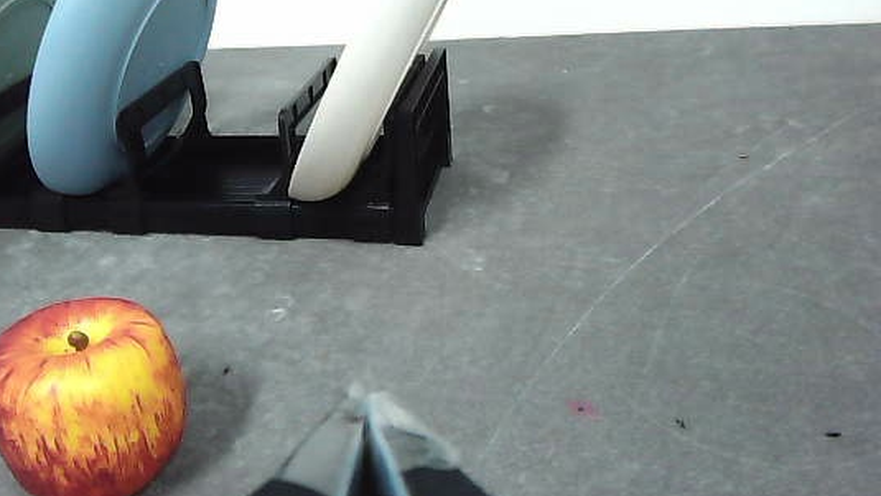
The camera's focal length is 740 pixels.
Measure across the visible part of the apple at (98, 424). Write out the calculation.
Physical span: about 7.8 cm
Opposite edges: (41, 310), (133, 494)
Apparent span = sqrt((133 - 41)^2 + (494 - 310)^2) = 206 px
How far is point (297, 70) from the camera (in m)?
0.72
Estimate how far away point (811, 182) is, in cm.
43.1
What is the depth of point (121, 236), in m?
0.47
